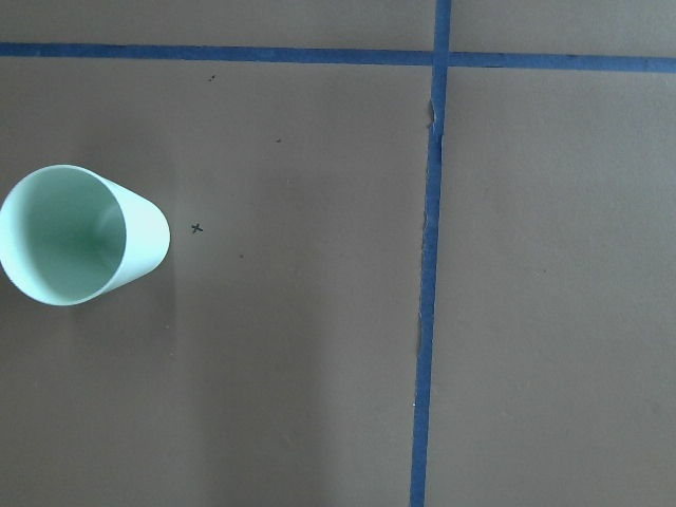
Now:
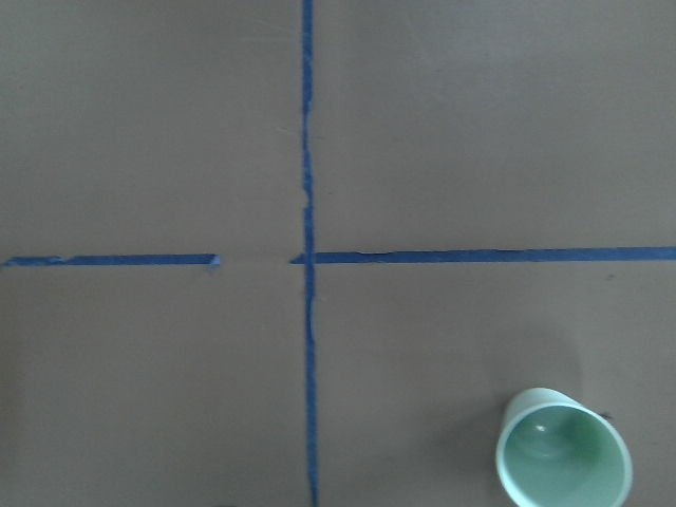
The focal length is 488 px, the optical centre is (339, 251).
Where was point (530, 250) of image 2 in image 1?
[134, 46]
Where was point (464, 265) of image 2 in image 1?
[65, 60]
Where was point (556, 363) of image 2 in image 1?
[152, 171]
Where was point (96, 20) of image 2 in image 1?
out of view
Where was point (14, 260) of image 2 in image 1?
out of view
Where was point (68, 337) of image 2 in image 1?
out of view
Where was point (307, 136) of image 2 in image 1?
out of view
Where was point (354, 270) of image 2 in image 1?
out of view
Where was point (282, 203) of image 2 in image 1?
out of view
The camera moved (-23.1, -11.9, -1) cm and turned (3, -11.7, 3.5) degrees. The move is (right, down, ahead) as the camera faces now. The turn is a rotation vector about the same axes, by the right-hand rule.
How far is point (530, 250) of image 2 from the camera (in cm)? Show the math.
In image 1: (134, 46)
Lens distortion: small
With the camera's turn undone = (134, 46) rotated by (-3, 11.7, -3.5) degrees = (236, 96)
Parallax in x = 236 − 530 = -294 px
Pixels from centre = 236 − 339 = -103 px
Depth = (focal length × move right − pixels from centre × move ahead) / parallax = (488 × (-23.1) − (-103) × (-1)) / (-294) = (-11272.8 − 103) / (-294) = -11375.8 / (-294) = 38.7 cm
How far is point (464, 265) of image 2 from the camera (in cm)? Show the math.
In image 1: (65, 60)
Lens distortion: small
With the camera's turn undone = (65, 60) rotated by (-3, 11.7, -3.5) degrees = (178, 116)
Parallax in x = 178 − 464 = -286 px
Pixels from centre = 178 − 339 = -161 px
Depth = (focal length × move right − pixels from centre × move ahead) / parallax = (488 × (-23.1) − (-161) × (-1)) / (-286) = (-11272.8 − 161) / (-286) = -11433.8 / (-286) = 40.0 cm
